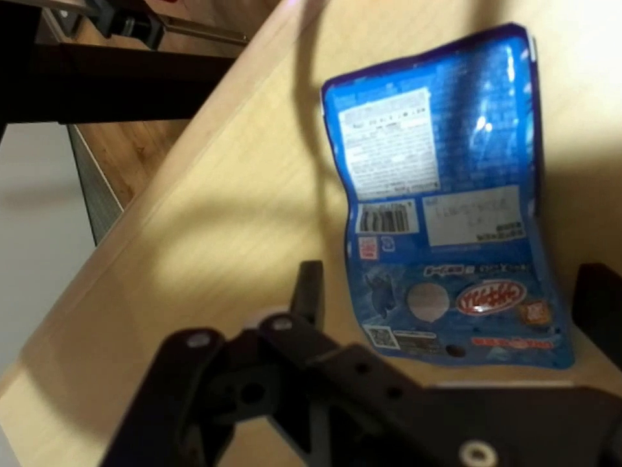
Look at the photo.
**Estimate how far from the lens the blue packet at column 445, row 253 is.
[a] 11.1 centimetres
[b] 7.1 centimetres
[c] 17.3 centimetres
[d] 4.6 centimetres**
[c]

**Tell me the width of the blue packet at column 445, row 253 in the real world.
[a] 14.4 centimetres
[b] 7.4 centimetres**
[b]

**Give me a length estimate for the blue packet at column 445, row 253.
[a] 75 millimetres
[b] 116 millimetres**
[b]

